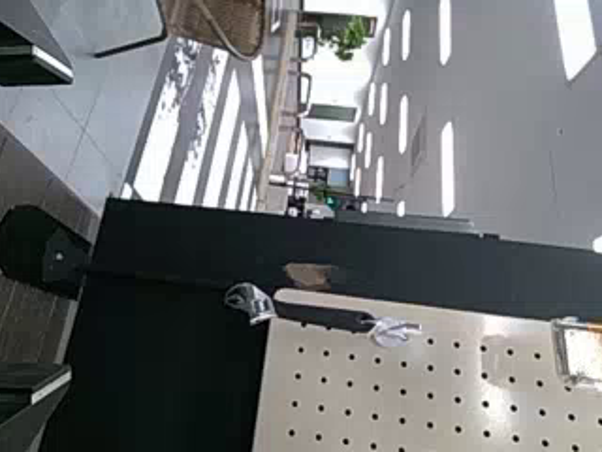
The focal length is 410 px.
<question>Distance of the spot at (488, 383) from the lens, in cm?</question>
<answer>Around 46 centimeters.</answer>
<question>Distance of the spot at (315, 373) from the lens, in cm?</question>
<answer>Around 46 centimeters.</answer>
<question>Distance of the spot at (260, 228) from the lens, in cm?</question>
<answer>Around 56 centimeters.</answer>
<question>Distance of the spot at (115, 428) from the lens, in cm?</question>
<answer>Around 46 centimeters.</answer>
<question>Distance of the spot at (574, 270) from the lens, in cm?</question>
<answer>Around 53 centimeters.</answer>
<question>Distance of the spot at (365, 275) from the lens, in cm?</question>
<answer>Around 53 centimeters.</answer>
